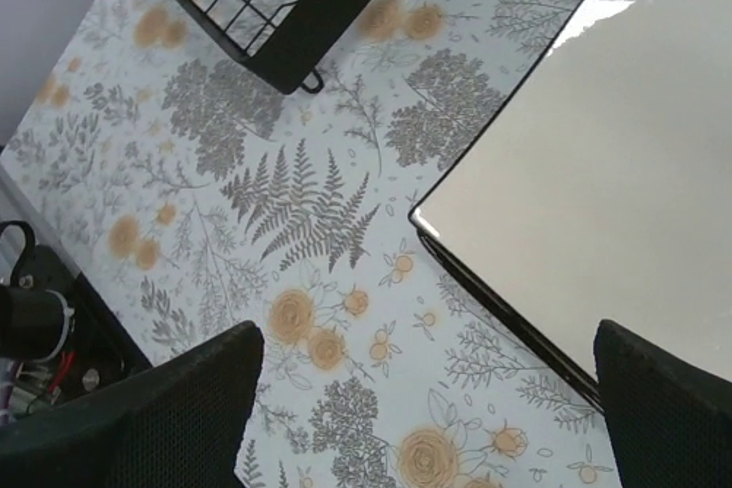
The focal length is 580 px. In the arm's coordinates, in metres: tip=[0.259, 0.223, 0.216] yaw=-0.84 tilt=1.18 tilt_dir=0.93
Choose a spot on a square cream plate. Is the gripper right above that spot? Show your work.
Square cream plate: pixel (685, 178)
Where the gripper would land: (574, 376)
Offset right in the image ≈ 0.066 m
Offset up in the image ≈ 0.106 m
Image right, in the arm's axes = (cos(yaw), sin(yaw)) = (cos(-0.84), sin(-0.84)) = (0.667, -0.745)
Image up, in the arm's axes = (-sin(yaw), cos(yaw)) = (0.745, 0.667)
Move = offset right × image right + offset up × image up = 0.066 × (0.667, -0.745) + 0.106 × (0.745, 0.667) = (0.123, 0.022) m
Goal = tip + move = (0.259, 0.223) + (0.123, 0.022) = (0.382, 0.245) m
Distance to move = √(0.123² + 0.022²) = 0.125 m
Lined up (within 0.02 m)? 0.125 ≥ 0.02, so no
